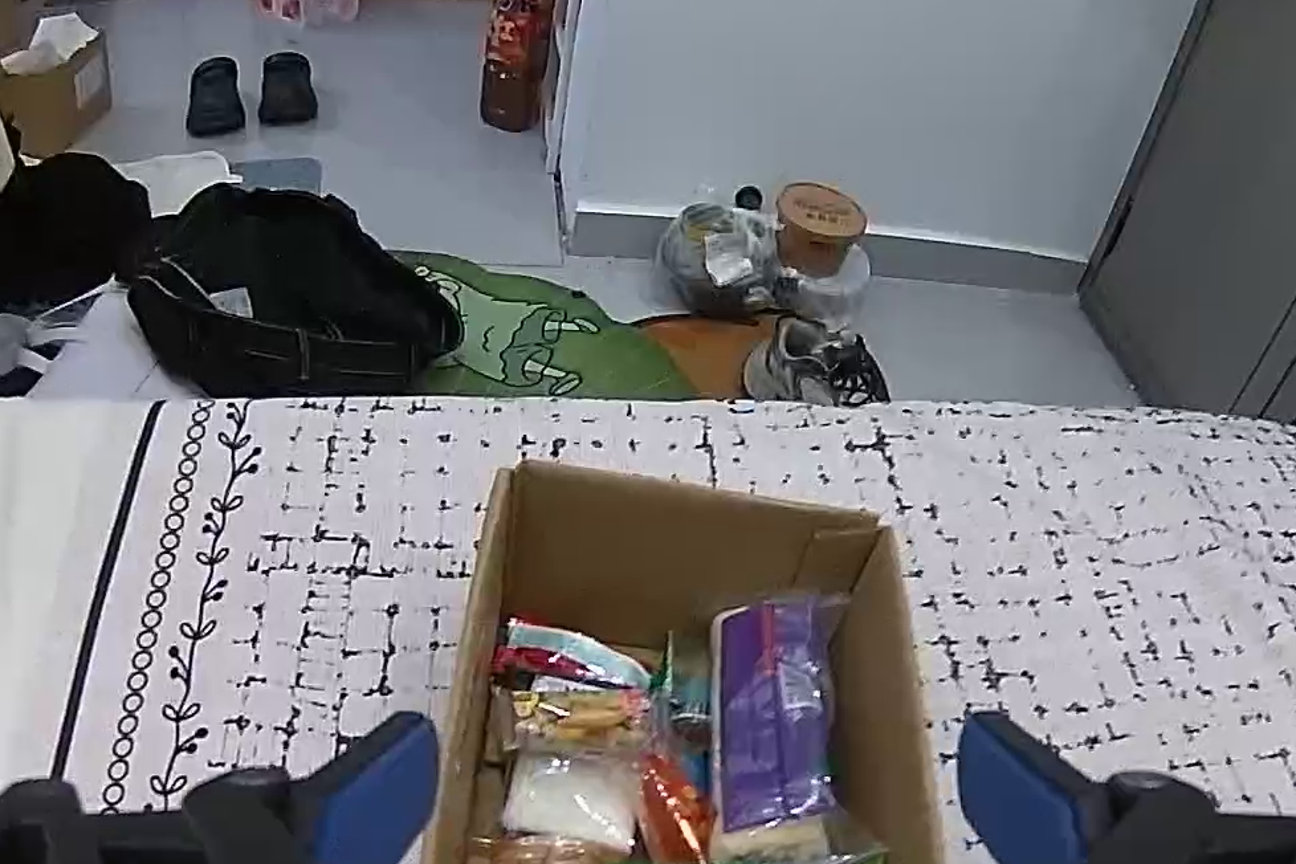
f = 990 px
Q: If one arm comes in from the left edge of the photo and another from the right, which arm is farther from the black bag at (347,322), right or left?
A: Right.
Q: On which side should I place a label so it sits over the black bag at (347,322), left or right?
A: Left.
